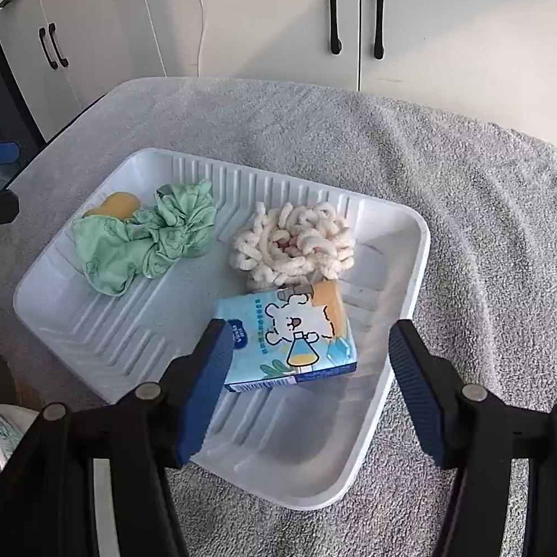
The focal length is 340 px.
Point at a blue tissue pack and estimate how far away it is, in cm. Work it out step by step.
Position in the image: (291, 334)
Opposite edges: (276, 290), (293, 383)
Apparent size = sqrt((293 - 276)^2 + (383 - 290)^2) = 95 px
Actual size ≈ 5.3 cm
Distance = focal length * actual size / apparent size = 340 * 5.3 / 95 = 19.0 cm
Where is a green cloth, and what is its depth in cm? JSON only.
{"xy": [115, 249], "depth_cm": 21.1}
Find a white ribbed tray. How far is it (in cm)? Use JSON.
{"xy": [291, 445], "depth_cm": 16.2}
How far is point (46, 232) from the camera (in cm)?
27.7
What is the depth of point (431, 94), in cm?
43.6
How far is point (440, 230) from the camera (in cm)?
24.3
